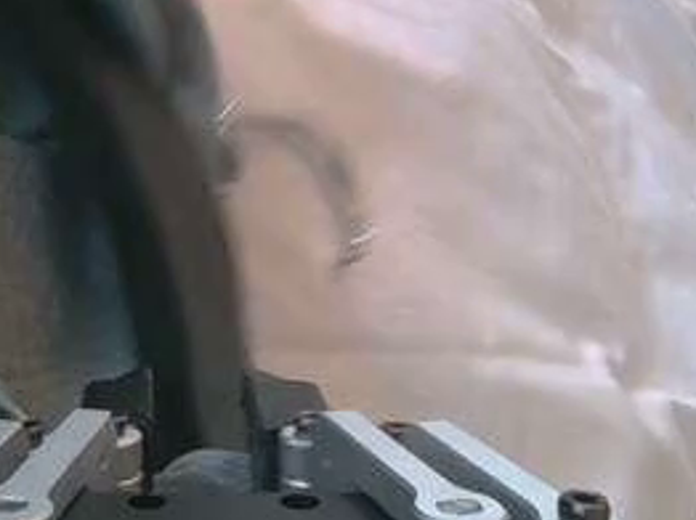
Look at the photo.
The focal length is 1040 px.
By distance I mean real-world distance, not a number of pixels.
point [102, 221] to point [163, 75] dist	43 mm
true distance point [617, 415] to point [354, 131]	159 mm
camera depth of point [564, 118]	546 mm
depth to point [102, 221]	277 mm
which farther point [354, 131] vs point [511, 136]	Point [511, 136]
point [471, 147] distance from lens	459 mm
